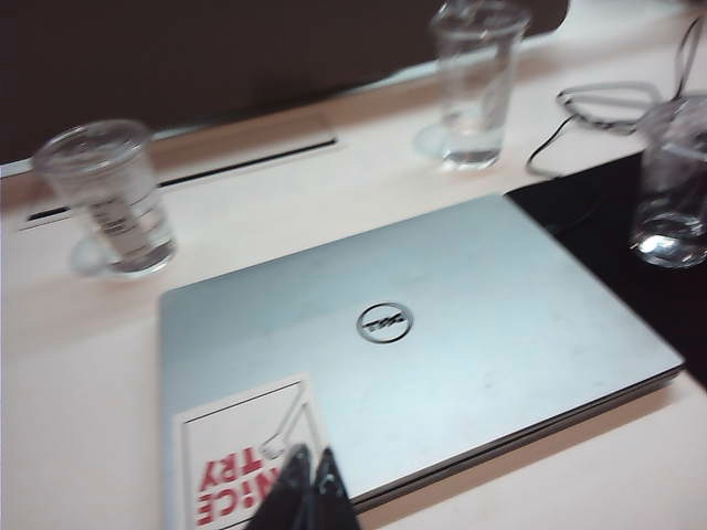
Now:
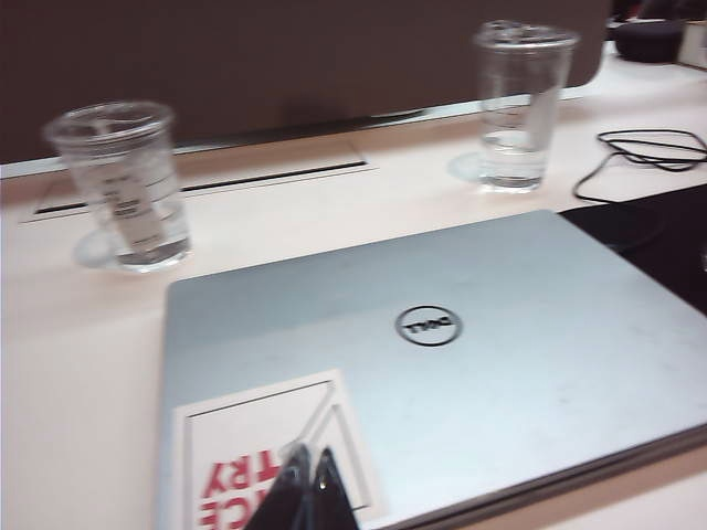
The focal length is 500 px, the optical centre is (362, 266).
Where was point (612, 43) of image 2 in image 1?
out of view
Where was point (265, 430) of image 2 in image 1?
[249, 428]
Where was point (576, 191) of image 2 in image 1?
[530, 164]
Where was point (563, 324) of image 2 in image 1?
[497, 314]
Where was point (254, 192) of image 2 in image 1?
[231, 182]
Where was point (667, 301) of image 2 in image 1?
[588, 287]
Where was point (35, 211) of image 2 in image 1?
[28, 217]
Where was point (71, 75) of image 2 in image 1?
[43, 78]
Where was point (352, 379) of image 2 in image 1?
[319, 378]
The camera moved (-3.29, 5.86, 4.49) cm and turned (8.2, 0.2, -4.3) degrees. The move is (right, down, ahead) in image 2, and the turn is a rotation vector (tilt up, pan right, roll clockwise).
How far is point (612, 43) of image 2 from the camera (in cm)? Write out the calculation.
Same point in image 1: out of view, so can't triangulate
Depth by eye ≈ 109.0 cm
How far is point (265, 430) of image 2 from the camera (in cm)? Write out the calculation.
Same point in image 1: (249, 428)
Lens distortion: small
Corrected for the turn = (249, 428) rotated by (-8.2, -0.2, 4.3) degrees = (225, 502)
Parallax in y = 502 − 430 = 72 px
Pixels from centre = 502 − 266 = 236 px
Depth = (focal length × move down − pixels from centre × move ahead) ÷ parallax = (500 × 5.86 − 236 × 4.49) ÷ 72 = (2930 − 1059.64) ÷ 72 = 1870.36 ÷ 72 = 26.0 cm
